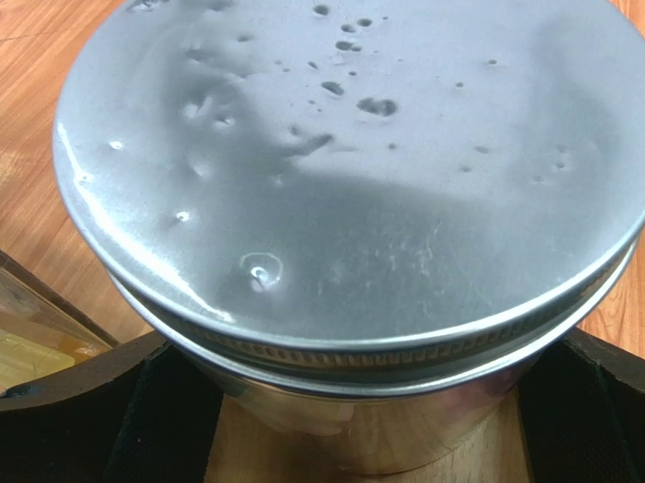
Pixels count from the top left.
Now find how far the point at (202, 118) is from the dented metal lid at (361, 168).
About 0.023 m.
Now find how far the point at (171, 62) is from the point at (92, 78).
About 0.011 m.
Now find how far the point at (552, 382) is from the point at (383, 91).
About 0.082 m.
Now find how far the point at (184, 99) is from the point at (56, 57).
About 0.226 m.
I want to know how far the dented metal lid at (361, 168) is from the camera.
It's 0.057 m away.
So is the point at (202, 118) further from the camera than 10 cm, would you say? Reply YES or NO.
NO
